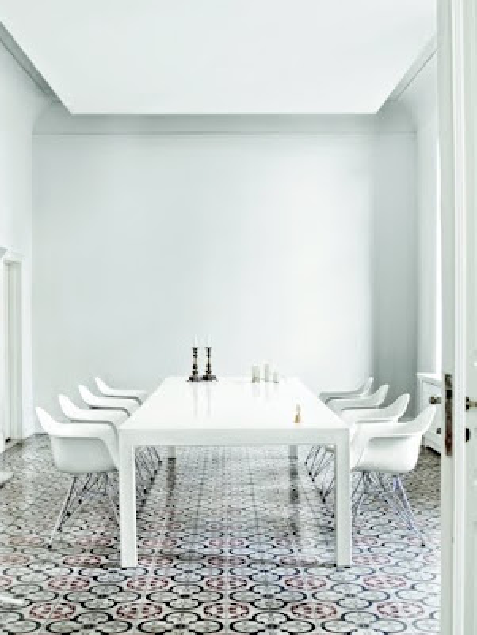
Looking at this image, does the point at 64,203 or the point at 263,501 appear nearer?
the point at 263,501

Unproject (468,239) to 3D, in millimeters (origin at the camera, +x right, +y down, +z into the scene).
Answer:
(709, -239, 2644)

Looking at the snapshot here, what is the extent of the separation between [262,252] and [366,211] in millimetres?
1392

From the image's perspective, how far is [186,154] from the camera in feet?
34.7

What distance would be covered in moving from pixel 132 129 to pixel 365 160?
2.89 meters

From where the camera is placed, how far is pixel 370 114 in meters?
10.6

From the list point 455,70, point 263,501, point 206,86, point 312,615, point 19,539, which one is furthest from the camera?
point 206,86

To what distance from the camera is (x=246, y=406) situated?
6250 mm

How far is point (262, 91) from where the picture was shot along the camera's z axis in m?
8.76

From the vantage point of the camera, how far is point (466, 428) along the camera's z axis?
8.58 ft

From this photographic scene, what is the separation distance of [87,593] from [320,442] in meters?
1.55

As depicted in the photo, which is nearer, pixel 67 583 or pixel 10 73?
pixel 67 583

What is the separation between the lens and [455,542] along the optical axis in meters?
2.57

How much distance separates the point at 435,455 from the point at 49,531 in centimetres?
470

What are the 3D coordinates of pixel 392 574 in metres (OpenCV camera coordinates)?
(0.87, 1.45, 4.81)

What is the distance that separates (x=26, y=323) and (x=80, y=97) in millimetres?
2854

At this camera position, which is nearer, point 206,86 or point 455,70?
point 455,70

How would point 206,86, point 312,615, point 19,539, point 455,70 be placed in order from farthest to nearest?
point 206,86 → point 19,539 → point 312,615 → point 455,70

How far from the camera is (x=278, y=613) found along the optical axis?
13.6 ft

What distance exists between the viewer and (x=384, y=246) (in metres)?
10.6

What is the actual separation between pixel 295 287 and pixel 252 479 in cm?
351

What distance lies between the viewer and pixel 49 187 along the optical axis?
1057 centimetres

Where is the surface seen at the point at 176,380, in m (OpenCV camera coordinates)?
(-0.64, 0.65, 8.81)
